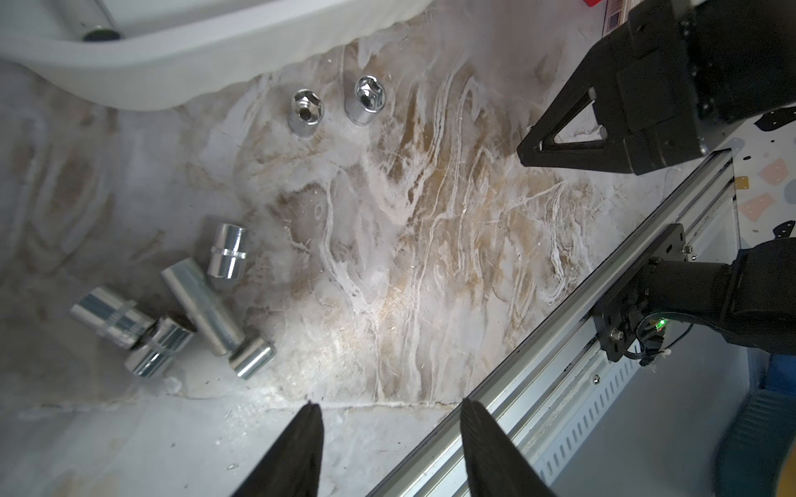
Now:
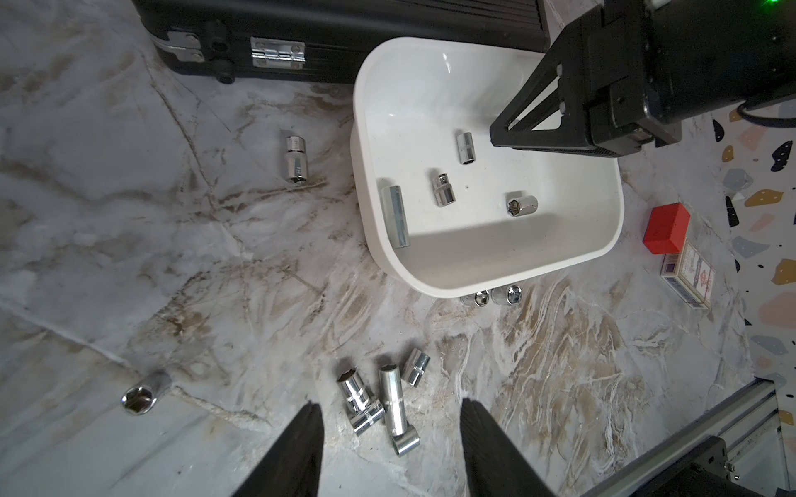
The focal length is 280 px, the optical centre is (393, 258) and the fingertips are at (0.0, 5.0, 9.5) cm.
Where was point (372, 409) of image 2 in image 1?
[163, 334]
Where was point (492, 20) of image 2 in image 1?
out of view
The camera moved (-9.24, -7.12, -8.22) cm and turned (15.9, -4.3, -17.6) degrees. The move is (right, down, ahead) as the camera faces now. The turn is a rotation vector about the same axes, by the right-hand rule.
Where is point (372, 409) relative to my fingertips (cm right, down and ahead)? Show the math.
In image 1: (163, 334)
Lens distortion: small
Without the rotation = (163, 334) rotated by (-15.9, 4.3, 17.6) degrees = (156, 341)
Shift in x = 156 − 372 = -216 px
Pixels from centre = 156 − 393 = -237 px
Depth = (focal length × move right − pixels from centre × move ahead) / shift = (280 × (-9.24) − (-237) × (-8.22)) / (-216) = (-2587.2 − 1948.14) / (-216) = -4535.34 / (-216) = 21.0 cm
Right of the camera ≈ -1.6 cm
Down from the camera ≈ 10.6 cm
From the fingertips = (right, down, depth) − fingertips = (-1.6, 10.6, 21.0) − (0.0, 5.0, 9.5) = (-1.6, 5.6, 11.5) cm
Between the fingers? no
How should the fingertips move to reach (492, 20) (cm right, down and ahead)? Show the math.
In image 1: out of view, so can't triangulate
Depth by eye ≈ 21.8 cm
Right of the camera ≈ 7.7 cm
Down from the camera ≈ -17.4 cm
From the fingertips = (right, down, depth) − fingertips = (7.7, -17.4, 21.8) − (0.0, 5.0, 9.5) = (7.7, -22.4, 12.3) cm
Between the fingers? no
